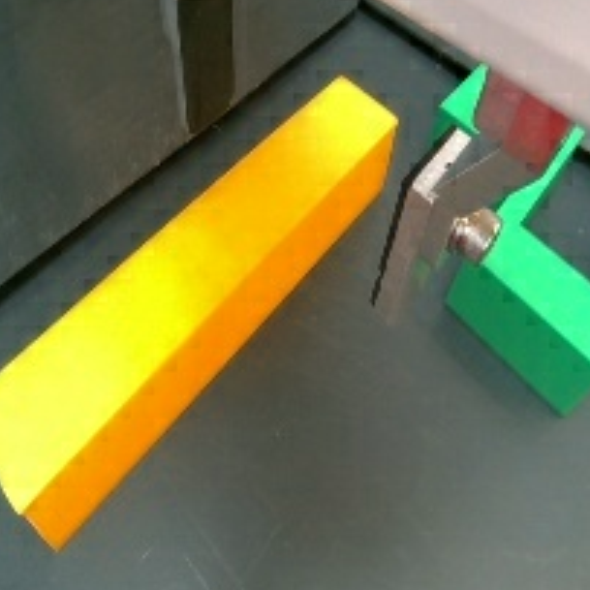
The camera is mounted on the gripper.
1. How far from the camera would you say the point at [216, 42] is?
Roughly 6 inches.
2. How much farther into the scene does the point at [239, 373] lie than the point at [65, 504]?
Roughly 2 inches.
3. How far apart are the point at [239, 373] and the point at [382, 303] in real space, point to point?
Roughly 3 inches.
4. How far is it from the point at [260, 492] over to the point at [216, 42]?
Roughly 5 inches.
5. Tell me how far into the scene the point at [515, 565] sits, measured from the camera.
Roughly 7 inches.
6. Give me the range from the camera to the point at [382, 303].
Roughly 6 inches.
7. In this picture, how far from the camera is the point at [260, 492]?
Roughly 7 inches.
